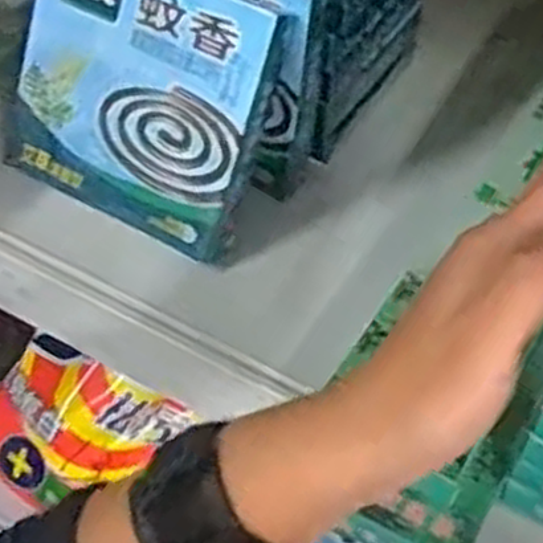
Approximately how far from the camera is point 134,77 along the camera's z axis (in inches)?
20.05

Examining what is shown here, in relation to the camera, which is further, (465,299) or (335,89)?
(335,89)

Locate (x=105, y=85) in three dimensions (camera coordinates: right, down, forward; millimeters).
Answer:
(-87, -97, 518)

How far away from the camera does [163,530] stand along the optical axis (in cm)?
31.3

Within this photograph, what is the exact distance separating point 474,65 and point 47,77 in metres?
0.298

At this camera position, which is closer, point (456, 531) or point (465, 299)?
point (465, 299)

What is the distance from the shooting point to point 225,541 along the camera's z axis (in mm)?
311

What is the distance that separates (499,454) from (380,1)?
26.6 cm

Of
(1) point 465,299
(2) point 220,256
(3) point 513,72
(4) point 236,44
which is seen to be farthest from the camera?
(3) point 513,72

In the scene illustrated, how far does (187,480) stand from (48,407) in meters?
0.465

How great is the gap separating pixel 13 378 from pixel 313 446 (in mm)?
533

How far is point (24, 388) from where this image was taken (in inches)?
30.29

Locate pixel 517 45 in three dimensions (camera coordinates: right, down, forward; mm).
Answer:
(172, -158, 686)

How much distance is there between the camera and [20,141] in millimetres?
550

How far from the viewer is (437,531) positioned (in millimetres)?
412

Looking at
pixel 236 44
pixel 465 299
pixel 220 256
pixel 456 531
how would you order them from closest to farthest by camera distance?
1. pixel 465 299
2. pixel 456 531
3. pixel 236 44
4. pixel 220 256

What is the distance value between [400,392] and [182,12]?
269 mm

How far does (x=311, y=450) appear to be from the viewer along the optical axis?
0.986 feet

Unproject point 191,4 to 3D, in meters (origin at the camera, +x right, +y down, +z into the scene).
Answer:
(-0.039, -0.131, 0.485)

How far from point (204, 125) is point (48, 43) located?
0.321ft

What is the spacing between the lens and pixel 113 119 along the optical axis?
51.7 centimetres

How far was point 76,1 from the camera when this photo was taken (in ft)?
1.672

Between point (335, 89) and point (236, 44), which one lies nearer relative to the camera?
point (236, 44)
